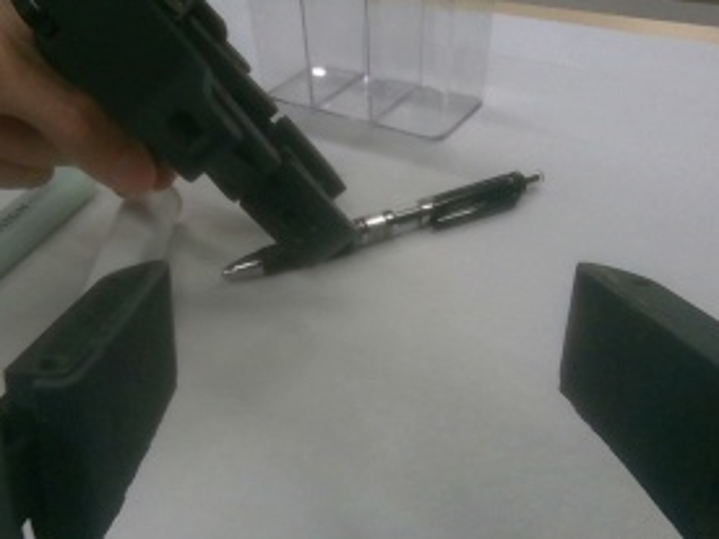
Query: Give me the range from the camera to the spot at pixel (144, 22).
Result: 14.2 centimeters
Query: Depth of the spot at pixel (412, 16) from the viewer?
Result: 26.7 centimeters
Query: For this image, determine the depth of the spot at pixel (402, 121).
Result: 30.8 centimeters
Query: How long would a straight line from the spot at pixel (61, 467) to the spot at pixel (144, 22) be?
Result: 12.0 centimeters
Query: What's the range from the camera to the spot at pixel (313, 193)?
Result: 18.9 centimeters
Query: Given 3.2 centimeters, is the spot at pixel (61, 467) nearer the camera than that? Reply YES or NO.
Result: NO
